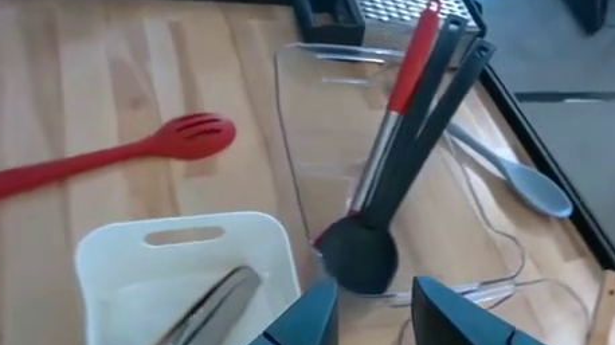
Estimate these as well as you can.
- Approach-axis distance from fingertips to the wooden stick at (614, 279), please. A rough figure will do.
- ~21 cm
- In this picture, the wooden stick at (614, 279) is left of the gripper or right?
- right
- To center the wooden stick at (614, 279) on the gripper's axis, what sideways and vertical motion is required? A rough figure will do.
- right 20 cm / down 11 cm
